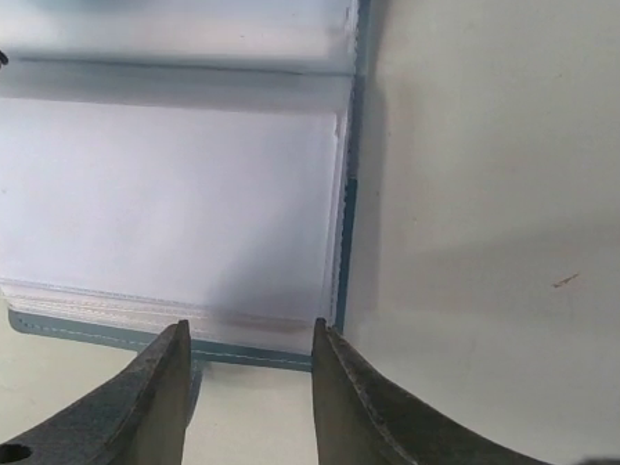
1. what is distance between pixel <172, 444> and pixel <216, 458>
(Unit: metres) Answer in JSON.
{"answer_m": 0.091}
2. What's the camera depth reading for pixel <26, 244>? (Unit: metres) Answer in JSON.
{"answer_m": 0.154}
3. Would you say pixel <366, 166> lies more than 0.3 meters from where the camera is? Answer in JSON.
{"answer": false}
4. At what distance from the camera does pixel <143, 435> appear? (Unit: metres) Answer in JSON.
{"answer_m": 0.081}
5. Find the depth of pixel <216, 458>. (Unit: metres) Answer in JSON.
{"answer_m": 0.192}
